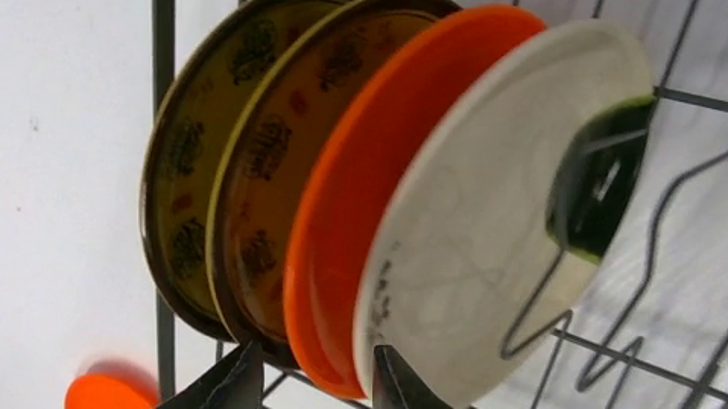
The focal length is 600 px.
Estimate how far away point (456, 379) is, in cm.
22.6
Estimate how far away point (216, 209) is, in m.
0.19
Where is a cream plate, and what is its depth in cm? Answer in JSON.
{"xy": [494, 212], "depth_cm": 19.7}
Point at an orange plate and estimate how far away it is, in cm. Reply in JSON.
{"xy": [373, 212], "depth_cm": 18.1}
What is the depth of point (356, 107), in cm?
16.4
